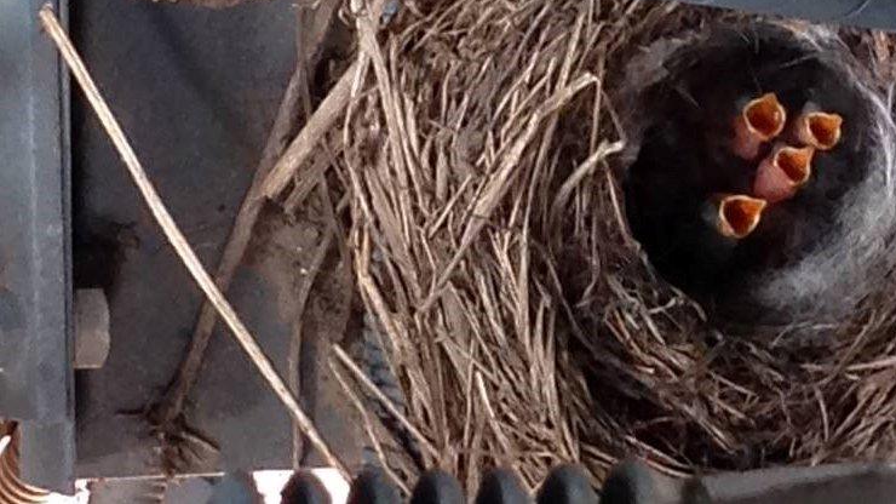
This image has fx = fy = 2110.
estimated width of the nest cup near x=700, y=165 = 0.062 m
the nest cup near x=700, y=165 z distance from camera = 0.473 m
